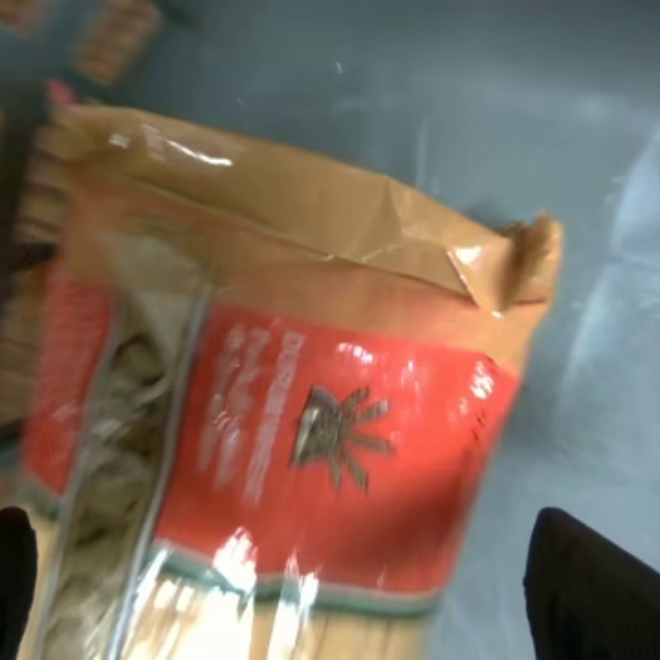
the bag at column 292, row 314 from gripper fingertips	37 millimeters
